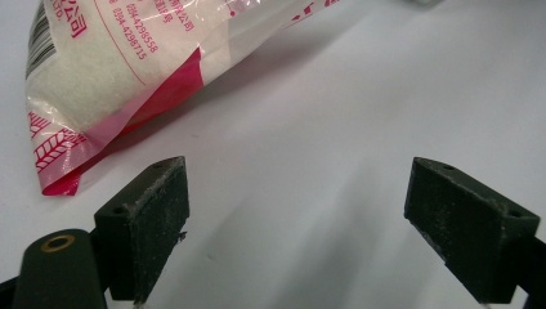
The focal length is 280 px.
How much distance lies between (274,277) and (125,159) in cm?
9.4

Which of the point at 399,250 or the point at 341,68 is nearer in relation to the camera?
the point at 399,250

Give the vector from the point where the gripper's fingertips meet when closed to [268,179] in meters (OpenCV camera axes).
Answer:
(-0.012, 0.005, 0.028)

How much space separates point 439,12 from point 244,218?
0.772 ft

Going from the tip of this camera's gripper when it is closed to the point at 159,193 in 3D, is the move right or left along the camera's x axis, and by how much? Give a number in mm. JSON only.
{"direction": "left", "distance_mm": 40}

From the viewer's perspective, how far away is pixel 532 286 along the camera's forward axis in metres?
0.061

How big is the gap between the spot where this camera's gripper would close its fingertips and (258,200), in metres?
0.031

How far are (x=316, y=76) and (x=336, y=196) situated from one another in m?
0.084

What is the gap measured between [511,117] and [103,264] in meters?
0.223

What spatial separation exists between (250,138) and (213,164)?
0.082ft

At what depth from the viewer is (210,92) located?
170 millimetres

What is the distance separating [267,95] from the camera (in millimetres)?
171

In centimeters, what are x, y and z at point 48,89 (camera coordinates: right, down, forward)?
(-9.5, -2.8, 11.7)

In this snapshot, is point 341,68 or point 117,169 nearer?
point 117,169

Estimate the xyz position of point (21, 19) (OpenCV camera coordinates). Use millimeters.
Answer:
(-175, -94, 194)

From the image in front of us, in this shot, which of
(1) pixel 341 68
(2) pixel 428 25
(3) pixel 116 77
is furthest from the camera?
(2) pixel 428 25

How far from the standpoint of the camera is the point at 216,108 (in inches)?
6.43

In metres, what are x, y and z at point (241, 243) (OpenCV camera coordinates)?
(-0.014, 0.040, 0.124)

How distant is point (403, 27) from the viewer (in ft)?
0.712

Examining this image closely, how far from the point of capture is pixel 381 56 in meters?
0.198

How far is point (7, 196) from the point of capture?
0.127 meters

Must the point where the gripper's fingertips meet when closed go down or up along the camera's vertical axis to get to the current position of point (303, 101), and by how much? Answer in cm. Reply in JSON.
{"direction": "up", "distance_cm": 4.0}

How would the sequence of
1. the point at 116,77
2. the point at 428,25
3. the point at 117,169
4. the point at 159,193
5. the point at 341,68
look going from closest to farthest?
the point at 159,193 < the point at 116,77 < the point at 117,169 < the point at 341,68 < the point at 428,25

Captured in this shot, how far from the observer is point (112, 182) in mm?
135

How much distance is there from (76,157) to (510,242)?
0.515ft

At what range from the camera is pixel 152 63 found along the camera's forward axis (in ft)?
0.364

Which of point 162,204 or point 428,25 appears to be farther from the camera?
point 428,25
